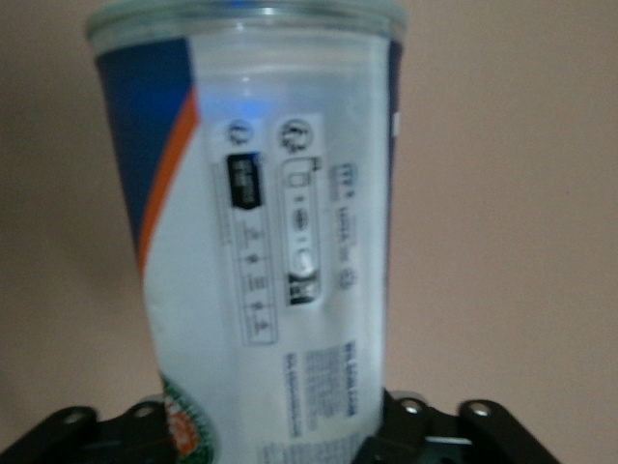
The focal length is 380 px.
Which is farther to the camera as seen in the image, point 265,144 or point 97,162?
point 97,162

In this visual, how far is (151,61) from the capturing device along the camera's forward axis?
0.233 ft

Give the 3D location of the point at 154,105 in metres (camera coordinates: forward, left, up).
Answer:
(0.073, 0.031, 0.025)

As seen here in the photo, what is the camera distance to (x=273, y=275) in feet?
0.260

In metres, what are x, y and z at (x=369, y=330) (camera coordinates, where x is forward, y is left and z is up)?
(0.097, -0.015, -0.025)

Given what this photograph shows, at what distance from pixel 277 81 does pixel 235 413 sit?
2.86 inches

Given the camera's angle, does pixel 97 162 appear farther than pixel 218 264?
Yes

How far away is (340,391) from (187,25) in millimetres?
84

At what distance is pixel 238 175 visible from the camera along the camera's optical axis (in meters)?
0.074

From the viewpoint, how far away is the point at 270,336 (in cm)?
8.2

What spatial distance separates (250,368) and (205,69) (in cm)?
6.3

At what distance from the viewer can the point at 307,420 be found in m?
0.087

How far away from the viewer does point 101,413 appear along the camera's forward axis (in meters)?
0.180

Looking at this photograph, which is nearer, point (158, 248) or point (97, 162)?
point (158, 248)

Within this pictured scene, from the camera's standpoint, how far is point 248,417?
0.085 m

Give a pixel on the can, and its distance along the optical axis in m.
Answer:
(269,242), 0.078 m

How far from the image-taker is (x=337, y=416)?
90 millimetres
